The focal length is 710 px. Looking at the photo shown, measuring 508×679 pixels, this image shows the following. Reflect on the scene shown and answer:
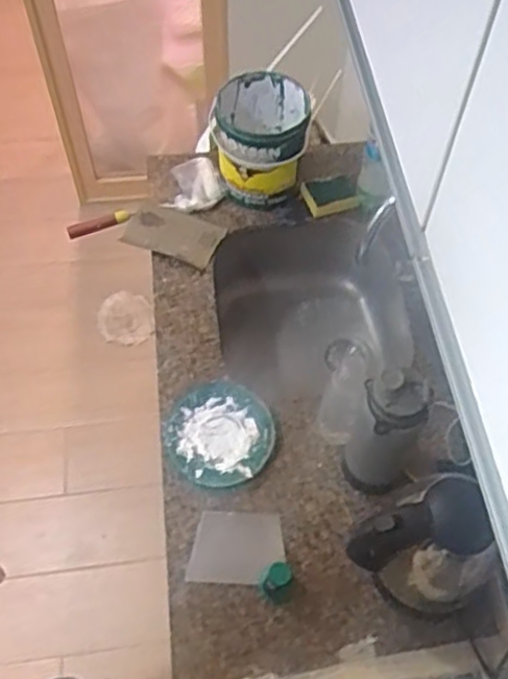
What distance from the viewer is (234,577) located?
1036 mm

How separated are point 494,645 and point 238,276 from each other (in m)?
0.821

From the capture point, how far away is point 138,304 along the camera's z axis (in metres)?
2.322

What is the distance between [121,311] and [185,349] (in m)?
1.126

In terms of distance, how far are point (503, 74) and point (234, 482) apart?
0.683 metres

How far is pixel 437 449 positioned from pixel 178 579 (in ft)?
1.435

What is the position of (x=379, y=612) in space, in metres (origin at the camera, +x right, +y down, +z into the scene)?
(0.175, 0.378, 1.013)

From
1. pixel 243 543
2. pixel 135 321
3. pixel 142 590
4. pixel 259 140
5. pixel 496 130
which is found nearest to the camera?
pixel 496 130

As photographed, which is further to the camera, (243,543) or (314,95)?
(314,95)

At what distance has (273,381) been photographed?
1.576m

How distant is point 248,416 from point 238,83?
23.25 inches

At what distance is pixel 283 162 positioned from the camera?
4.062ft

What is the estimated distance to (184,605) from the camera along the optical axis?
40.48 inches

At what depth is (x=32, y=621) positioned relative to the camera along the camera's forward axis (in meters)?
1.846

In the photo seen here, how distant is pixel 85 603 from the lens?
1.865m

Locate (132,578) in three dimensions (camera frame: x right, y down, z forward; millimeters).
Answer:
(-313, 616, 1907)

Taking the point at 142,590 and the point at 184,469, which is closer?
the point at 184,469

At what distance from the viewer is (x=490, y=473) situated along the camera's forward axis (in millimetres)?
442

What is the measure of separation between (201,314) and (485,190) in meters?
0.536

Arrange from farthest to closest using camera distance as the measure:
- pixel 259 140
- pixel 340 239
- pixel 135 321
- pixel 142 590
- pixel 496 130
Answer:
1. pixel 135 321
2. pixel 142 590
3. pixel 340 239
4. pixel 259 140
5. pixel 496 130

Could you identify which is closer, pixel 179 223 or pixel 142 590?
pixel 179 223

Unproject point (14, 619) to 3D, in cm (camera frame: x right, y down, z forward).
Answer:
(-59.7, 69.5, 184.7)

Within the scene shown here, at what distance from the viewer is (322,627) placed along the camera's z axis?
3.296 ft
